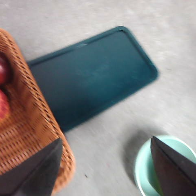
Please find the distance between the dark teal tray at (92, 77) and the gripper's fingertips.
Estimated at 28.6cm.
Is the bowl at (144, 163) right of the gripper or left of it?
From what I can see, right.
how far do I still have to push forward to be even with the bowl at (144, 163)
Roughly 18.6cm ahead of the tips.
